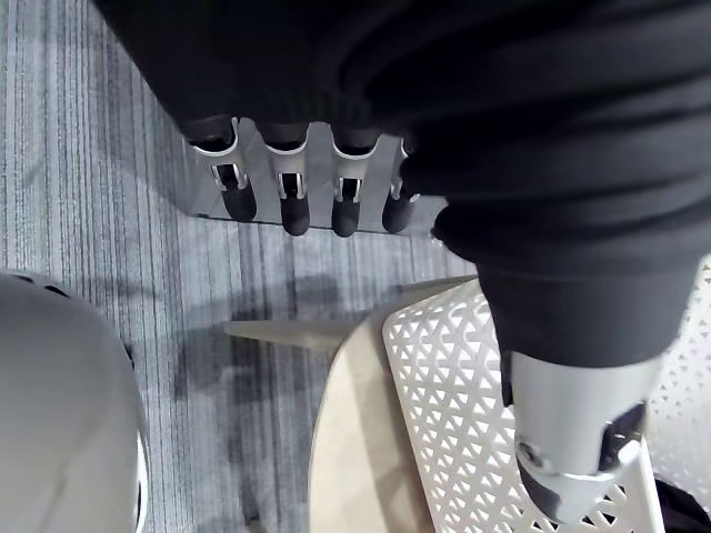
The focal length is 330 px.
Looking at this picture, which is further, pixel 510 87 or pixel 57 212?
pixel 57 212

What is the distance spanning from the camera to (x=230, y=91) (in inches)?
2.67

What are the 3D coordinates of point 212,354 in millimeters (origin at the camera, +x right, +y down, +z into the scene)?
(-246, 126, 549)

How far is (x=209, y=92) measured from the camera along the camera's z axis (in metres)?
0.07

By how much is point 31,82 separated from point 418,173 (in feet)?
2.22

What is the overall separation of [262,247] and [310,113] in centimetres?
56.2

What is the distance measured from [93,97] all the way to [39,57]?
8.2cm

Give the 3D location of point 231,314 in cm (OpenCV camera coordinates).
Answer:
(-22.3, 6.3, 56.9)

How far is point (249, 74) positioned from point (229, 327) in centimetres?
54.5

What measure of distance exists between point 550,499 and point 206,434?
1.842ft

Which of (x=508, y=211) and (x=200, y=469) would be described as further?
(x=200, y=469)

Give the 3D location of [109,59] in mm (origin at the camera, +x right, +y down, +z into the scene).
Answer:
(-391, -335, 518)

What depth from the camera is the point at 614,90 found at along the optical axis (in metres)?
0.04

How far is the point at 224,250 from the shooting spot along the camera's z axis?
1.880 ft

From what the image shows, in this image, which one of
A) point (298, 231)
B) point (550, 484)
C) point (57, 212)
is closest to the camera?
point (550, 484)

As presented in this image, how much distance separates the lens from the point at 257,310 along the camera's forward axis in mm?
591

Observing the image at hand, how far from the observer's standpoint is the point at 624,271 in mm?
51

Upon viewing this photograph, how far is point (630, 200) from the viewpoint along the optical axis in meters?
0.04

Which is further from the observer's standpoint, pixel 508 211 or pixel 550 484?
pixel 550 484

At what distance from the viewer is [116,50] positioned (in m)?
0.52

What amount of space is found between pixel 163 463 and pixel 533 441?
582mm

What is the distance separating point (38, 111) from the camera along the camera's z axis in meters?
0.47

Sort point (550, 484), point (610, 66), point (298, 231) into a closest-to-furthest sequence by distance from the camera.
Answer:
point (610, 66) → point (550, 484) → point (298, 231)
